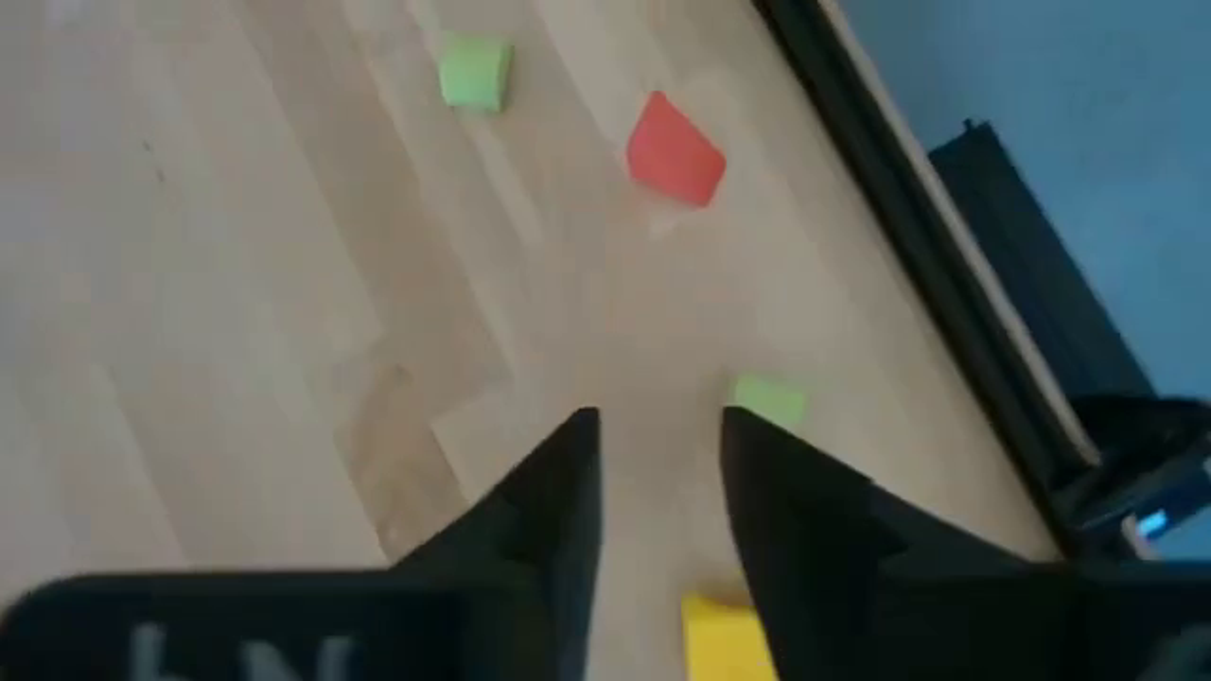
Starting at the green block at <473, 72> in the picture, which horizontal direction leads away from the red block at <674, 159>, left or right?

Left

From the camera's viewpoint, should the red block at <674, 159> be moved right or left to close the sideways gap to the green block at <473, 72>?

Left

